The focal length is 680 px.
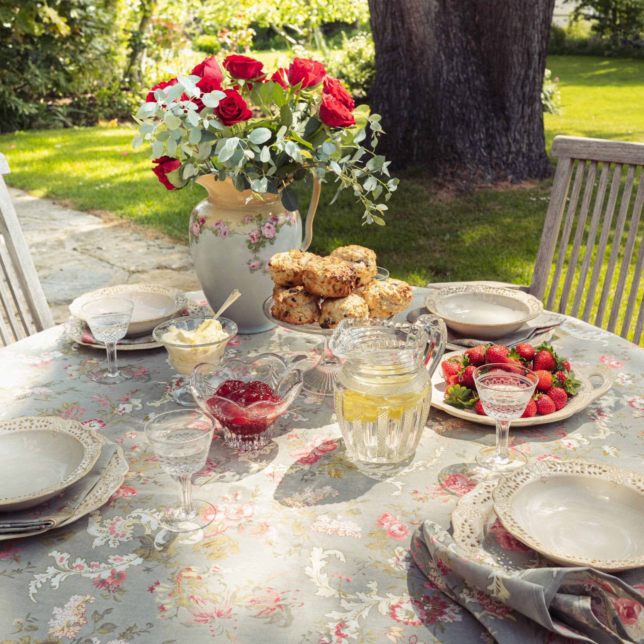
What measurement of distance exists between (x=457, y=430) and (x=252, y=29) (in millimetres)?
11055

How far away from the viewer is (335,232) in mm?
5551

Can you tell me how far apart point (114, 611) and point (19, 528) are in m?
0.24

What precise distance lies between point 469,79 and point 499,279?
7.29 feet

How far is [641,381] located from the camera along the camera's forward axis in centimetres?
156

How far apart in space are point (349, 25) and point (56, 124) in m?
9.07

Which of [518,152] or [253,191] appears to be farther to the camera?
[518,152]

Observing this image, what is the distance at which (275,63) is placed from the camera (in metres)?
2.34

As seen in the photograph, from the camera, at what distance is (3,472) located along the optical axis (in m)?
1.24

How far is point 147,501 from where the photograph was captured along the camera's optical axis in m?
1.18

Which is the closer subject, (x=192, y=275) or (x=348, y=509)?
(x=348, y=509)

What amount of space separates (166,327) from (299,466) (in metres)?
0.56

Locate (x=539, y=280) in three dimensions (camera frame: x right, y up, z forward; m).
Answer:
(0.74, 0.14, 2.30)

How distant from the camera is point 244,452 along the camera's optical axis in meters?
1.33

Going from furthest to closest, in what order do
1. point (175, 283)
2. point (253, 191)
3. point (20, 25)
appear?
point (20, 25)
point (175, 283)
point (253, 191)

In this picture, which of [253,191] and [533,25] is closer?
[253,191]

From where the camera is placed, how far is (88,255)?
5.19 metres

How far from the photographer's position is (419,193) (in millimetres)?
6215

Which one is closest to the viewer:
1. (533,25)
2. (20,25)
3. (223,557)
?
(223,557)

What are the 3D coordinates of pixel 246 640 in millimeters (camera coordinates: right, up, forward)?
(-100, -419, 890)

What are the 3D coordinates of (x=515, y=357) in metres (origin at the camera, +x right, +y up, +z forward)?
(0.43, -0.08, 1.51)

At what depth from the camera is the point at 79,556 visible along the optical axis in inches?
40.9

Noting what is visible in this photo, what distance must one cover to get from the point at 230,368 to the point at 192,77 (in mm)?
685
